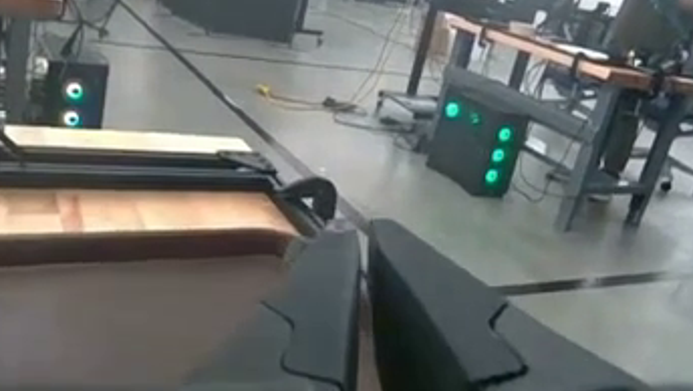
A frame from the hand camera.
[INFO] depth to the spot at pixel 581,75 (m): 3.3
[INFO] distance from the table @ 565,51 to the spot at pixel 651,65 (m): 0.5
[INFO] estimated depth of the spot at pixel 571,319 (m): 2.6
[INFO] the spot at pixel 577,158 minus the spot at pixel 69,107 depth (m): 0.9
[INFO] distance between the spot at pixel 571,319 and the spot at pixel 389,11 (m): 3.8
